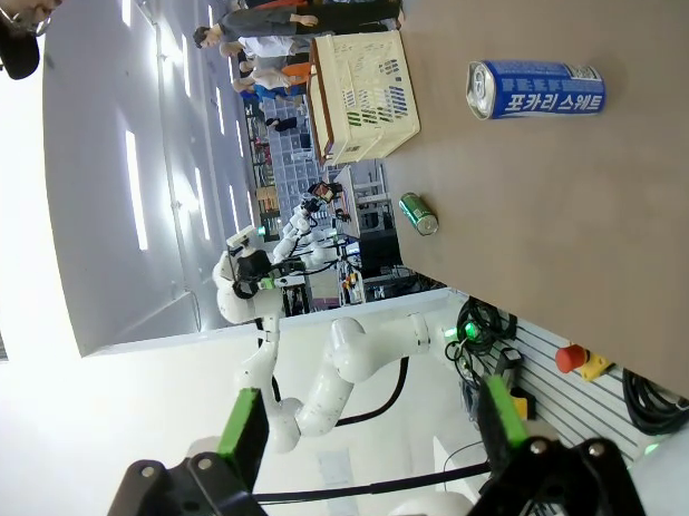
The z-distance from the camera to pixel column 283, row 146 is 4.9 metres.
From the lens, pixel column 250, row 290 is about 0.9 metres away.
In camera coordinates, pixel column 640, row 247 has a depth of 0.3 metres.
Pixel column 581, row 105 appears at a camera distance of 0.3 metres.
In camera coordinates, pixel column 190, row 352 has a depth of 1.3 metres.
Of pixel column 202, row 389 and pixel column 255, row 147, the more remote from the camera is pixel column 255, row 147.
